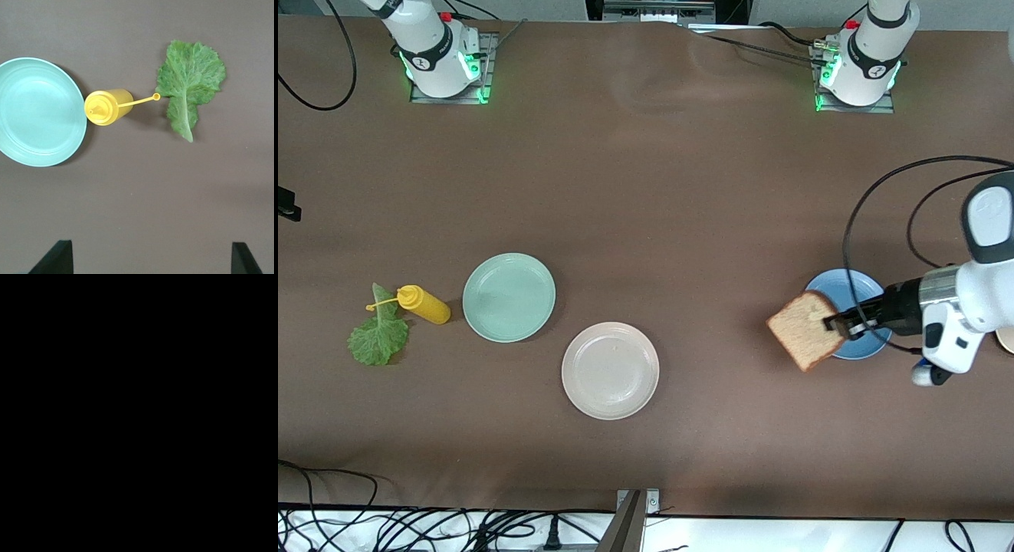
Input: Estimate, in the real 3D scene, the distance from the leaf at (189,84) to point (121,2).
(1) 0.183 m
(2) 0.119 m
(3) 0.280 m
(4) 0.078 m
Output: 1
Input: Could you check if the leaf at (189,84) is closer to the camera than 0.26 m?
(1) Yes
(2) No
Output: 2
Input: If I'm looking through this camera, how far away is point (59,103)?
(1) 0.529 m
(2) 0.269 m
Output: 1
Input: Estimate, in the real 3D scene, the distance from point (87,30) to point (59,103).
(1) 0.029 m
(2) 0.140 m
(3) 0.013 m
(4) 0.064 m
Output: 2
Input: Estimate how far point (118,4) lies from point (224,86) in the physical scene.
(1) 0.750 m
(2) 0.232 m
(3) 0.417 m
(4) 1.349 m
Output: 2
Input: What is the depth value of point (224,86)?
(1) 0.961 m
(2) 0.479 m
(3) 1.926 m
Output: 2
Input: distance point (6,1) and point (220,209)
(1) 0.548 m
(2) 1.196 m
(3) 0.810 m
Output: 1
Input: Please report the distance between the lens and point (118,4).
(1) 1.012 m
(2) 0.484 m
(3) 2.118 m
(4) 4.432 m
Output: 2
